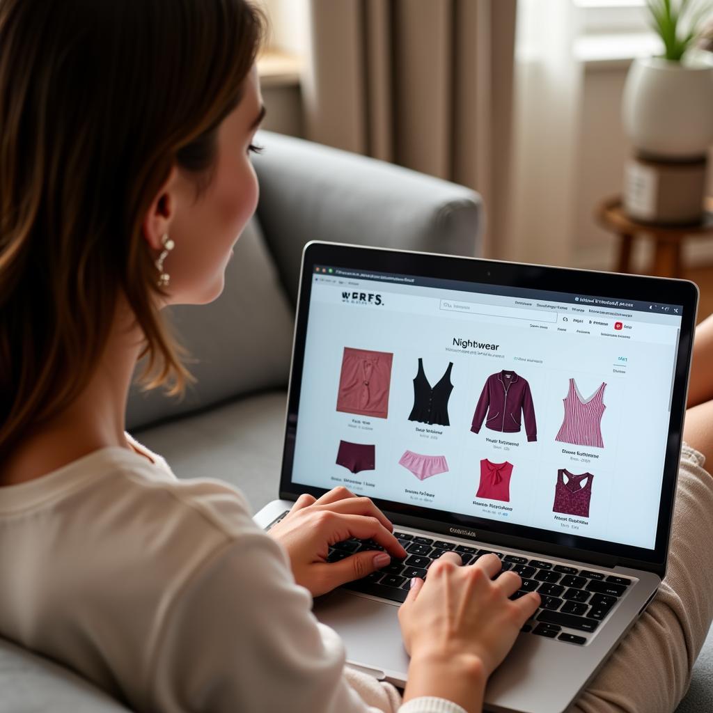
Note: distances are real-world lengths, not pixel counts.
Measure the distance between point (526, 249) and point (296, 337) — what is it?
216cm

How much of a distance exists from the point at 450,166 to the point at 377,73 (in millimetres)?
376

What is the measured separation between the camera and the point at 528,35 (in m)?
2.86

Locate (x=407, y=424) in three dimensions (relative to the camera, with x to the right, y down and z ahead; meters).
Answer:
(0.05, 0.07, 0.95)

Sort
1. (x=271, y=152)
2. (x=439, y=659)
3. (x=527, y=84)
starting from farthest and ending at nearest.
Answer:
(x=527, y=84) → (x=271, y=152) → (x=439, y=659)

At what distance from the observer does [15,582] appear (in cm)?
56

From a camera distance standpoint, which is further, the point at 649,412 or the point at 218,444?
the point at 218,444

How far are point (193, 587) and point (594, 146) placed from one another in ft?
9.49

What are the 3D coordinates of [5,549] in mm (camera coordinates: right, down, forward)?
(-212, 117, 567)

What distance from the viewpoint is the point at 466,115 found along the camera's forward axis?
2.44 meters

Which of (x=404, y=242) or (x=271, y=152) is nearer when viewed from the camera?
(x=404, y=242)

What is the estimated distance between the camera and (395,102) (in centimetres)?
242

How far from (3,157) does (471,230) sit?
3.26 ft

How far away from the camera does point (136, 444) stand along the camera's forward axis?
79 cm

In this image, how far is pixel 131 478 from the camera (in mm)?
556

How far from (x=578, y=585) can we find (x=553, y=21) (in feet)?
7.60

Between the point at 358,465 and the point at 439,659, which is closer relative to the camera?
the point at 439,659

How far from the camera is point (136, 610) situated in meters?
0.53

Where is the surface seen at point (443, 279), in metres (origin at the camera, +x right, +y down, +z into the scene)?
(0.09, -0.08, 0.94)

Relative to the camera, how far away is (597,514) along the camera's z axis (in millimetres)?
872

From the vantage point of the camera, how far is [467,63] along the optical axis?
2.38 meters

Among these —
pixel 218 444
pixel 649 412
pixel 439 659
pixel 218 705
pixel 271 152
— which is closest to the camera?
pixel 218 705

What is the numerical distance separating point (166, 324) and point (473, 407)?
0.36 m
